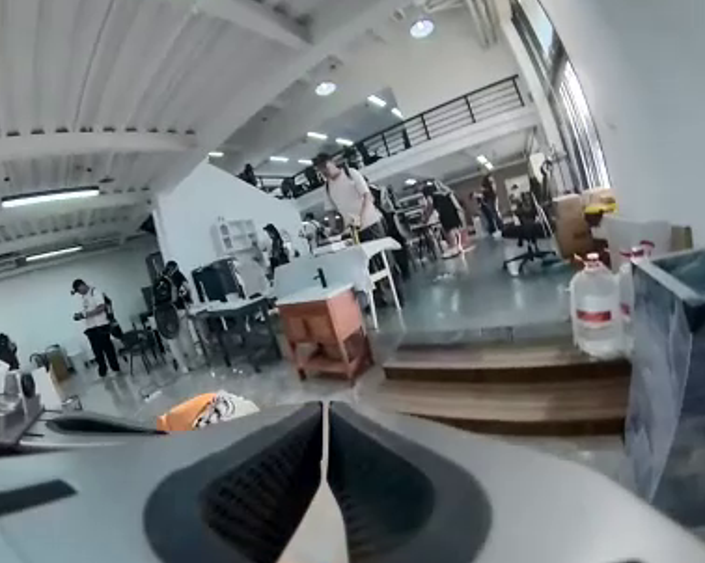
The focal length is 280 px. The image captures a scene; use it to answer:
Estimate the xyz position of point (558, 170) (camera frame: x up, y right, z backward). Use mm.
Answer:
(2039, 3948, -4518)

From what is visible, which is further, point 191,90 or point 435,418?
point 191,90

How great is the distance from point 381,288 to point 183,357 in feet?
9.278

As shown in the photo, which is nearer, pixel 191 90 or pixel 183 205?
pixel 191 90

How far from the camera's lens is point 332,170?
9.065 feet

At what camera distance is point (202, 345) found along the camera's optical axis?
3.614m

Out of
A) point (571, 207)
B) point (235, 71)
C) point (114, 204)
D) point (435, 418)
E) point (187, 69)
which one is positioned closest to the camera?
point (435, 418)

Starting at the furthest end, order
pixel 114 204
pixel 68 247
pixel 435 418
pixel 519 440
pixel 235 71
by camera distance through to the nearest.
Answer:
pixel 68 247 → pixel 114 204 → pixel 235 71 → pixel 435 418 → pixel 519 440

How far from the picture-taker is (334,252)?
2493 mm

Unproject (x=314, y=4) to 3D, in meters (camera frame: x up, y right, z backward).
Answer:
(2.093, -0.246, -1.563)

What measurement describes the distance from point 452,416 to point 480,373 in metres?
0.363

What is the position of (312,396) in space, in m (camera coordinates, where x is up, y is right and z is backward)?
(-0.957, -0.322, -2.239)

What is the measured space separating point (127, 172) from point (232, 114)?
2.013 metres

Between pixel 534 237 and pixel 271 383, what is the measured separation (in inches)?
128.68

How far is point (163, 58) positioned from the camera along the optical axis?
4.895ft

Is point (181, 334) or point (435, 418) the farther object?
point (181, 334)

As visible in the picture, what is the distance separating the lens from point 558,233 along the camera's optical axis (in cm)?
281.4

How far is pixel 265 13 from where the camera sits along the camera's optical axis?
4.704 ft

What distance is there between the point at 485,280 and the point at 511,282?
414 millimetres

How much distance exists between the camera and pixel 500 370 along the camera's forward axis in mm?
1596

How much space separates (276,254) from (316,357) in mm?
3072

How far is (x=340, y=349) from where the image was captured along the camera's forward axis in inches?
87.50

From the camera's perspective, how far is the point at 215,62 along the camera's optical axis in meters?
1.851
